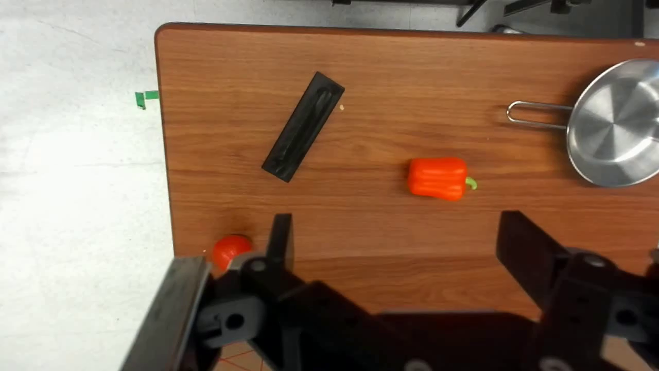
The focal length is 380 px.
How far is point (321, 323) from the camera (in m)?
0.08
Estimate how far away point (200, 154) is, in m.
0.41
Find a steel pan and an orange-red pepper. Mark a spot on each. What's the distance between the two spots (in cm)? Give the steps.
Steel pan: pixel (612, 123), depth: about 41.4 cm
Orange-red pepper: pixel (438, 178), depth: about 39.1 cm
Gap in the image plane: about 20.6 cm
Depth gap = 41.4 - 39.1 = 2.3 cm
Distance = sqrt(gap in the image plane^2 + depth gap^2) = sqrt(20.6^2 + 2.3^2) = 20.7 cm
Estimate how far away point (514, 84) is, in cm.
40.3
